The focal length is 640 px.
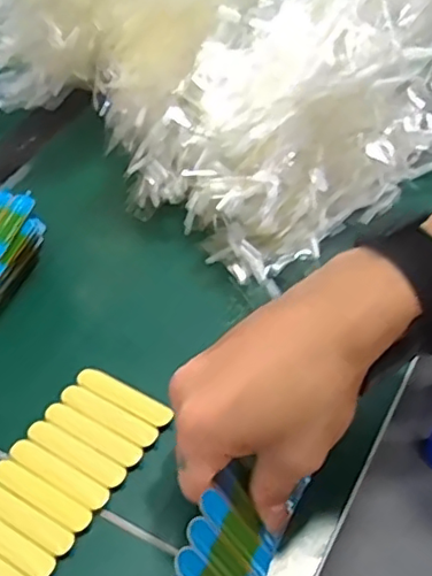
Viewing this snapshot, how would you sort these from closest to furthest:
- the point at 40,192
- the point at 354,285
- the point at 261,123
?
the point at 354,285 → the point at 261,123 → the point at 40,192

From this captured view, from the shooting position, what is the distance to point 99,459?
13.47 inches

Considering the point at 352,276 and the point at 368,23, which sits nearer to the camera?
the point at 352,276

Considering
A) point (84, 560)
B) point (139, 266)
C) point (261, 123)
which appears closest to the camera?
point (84, 560)

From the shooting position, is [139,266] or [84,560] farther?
[139,266]

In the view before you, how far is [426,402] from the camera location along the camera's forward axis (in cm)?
129.7

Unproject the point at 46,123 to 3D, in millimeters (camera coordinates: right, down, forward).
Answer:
(-151, -142, 577)

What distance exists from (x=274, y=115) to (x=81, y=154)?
197mm

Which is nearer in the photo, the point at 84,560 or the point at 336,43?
the point at 84,560

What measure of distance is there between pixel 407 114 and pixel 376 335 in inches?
9.14

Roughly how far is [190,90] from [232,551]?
0.298 meters

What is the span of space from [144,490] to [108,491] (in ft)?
0.064

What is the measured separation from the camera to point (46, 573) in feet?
0.975

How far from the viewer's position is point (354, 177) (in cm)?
48.5

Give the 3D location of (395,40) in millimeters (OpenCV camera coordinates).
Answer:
(102, -140, 411)

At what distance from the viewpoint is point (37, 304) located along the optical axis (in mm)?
430

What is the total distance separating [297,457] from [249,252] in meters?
0.162

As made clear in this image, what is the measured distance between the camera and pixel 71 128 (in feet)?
1.853

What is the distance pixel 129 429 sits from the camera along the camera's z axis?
0.357 m

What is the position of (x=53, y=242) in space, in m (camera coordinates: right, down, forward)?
(-0.122, -0.033, 0.476)

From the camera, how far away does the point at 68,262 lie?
46.3 cm

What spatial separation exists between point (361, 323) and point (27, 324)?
0.234 meters

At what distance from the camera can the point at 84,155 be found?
1.783ft
